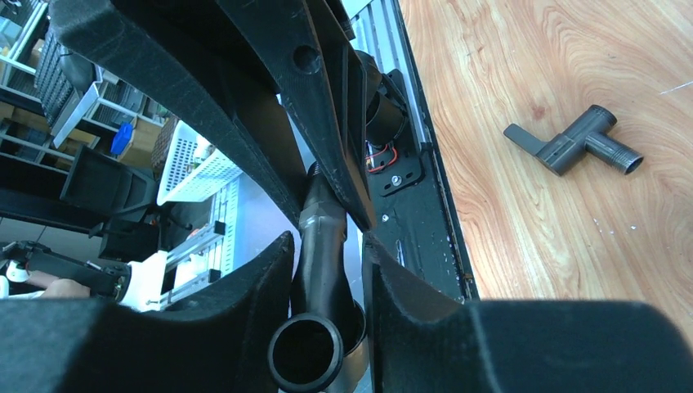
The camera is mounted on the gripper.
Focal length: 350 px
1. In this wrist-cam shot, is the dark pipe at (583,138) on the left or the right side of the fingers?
Right
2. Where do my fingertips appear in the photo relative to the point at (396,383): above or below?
Above
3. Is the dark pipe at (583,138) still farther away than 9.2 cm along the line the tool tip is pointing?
Yes
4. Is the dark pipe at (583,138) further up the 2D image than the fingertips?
Yes
